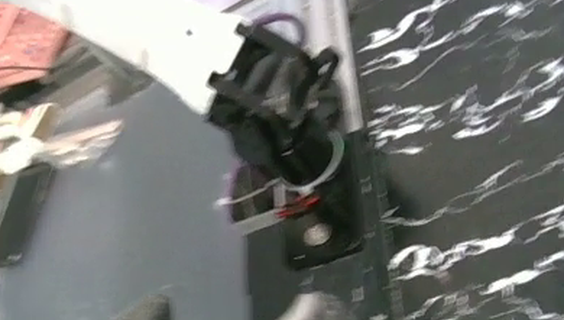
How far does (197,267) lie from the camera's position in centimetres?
59.2

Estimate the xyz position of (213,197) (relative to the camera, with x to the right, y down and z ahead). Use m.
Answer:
(-0.070, 0.039, 0.636)

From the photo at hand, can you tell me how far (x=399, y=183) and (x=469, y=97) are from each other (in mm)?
93

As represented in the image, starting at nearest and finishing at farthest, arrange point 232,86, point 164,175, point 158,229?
1. point 232,86
2. point 158,229
3. point 164,175

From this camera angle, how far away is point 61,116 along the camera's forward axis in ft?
2.998

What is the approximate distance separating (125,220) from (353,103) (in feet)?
0.941

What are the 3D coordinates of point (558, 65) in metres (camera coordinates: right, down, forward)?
(0.216, -0.072, 0.504)

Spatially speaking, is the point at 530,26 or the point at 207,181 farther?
the point at 207,181

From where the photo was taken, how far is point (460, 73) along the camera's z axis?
21.84 inches

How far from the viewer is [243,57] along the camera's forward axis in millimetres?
480

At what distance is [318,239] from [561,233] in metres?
0.191

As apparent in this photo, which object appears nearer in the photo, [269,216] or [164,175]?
[269,216]

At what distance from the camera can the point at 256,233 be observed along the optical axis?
0.576 meters

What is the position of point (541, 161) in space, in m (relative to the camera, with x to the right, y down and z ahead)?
(0.190, 0.002, 0.464)

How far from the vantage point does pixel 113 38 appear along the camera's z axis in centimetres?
47.5

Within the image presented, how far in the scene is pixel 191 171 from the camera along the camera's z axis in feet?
2.234

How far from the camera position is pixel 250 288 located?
1.771 feet

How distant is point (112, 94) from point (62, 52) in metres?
0.177

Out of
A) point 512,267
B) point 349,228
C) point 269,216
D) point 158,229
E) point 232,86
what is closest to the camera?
point 512,267

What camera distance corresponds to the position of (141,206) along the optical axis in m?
0.697

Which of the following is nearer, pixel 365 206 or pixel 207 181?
pixel 365 206

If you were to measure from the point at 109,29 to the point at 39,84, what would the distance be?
0.580 m

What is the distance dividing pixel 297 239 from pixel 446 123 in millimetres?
158
